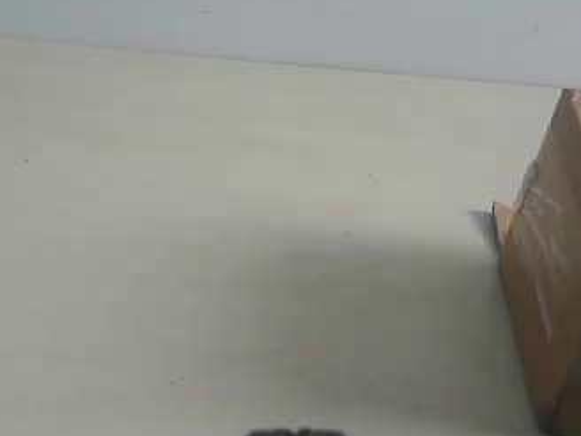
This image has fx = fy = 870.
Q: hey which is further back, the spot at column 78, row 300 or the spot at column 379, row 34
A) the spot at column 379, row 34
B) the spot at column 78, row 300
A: A) the spot at column 379, row 34
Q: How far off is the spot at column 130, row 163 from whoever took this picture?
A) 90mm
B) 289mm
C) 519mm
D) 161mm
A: C) 519mm
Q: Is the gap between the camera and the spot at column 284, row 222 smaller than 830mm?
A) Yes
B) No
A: A) Yes
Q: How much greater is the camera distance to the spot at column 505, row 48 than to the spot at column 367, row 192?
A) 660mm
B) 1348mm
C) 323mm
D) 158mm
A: D) 158mm
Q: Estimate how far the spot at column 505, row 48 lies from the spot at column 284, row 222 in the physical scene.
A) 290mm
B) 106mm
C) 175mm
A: A) 290mm
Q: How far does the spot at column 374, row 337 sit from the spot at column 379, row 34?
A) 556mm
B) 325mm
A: B) 325mm
